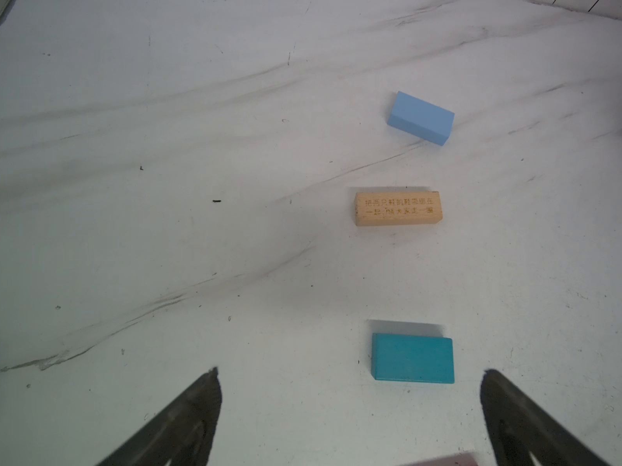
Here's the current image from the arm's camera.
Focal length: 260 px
Q1. I'd like the distance from the camera to the teal block at (413, 358).
A1. Roughly 0.185 m.

Q2. Is the point at (271, 154) at less than 0.1 m from the camera? Return a boolean.
A2. False

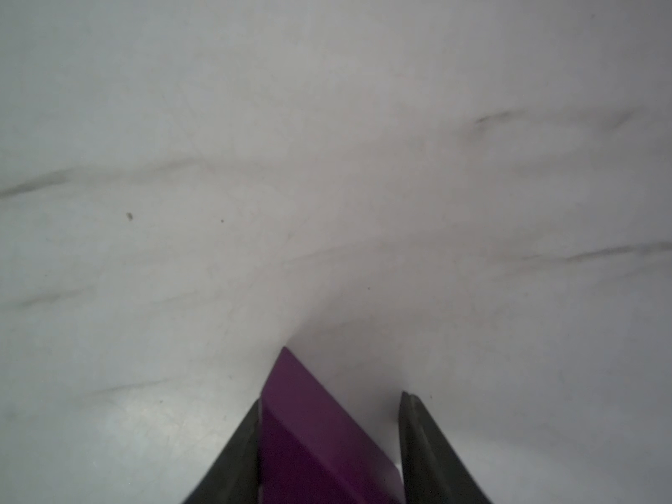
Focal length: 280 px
Q3. I'd like the distance from the camera to the purple wedge at (302, 427).
A3. Roughly 0.076 m.

Q4. Is the point at (18, 192) at less than 0.06 m from the camera? Return a boolean.
A4. False

